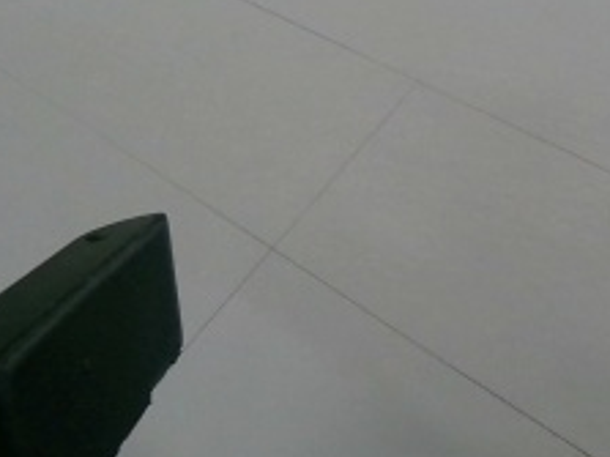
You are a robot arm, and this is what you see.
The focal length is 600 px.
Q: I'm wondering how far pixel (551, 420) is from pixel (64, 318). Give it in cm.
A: 14.8 cm
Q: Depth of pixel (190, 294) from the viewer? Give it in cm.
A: 22.0 cm
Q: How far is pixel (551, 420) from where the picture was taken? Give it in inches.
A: 6.7 in
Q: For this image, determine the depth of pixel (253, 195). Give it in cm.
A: 23.4 cm
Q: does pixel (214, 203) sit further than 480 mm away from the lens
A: no
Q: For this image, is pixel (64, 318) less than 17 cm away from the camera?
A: yes
